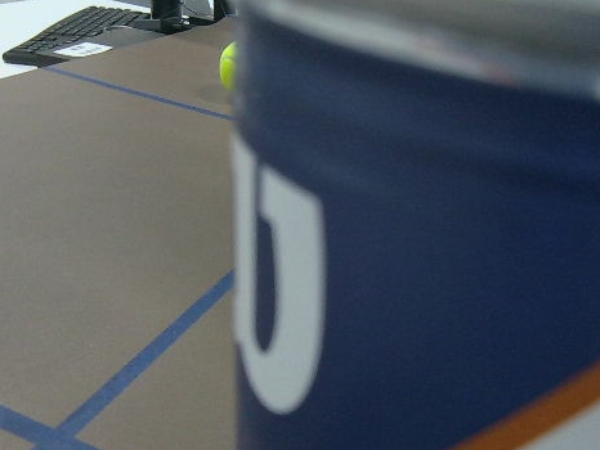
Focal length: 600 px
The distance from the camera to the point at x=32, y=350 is 0.309 m.
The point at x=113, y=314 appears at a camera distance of 0.339 m.
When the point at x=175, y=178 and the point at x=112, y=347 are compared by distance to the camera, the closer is the point at x=112, y=347.
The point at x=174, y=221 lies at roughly 0.434 m from the camera.
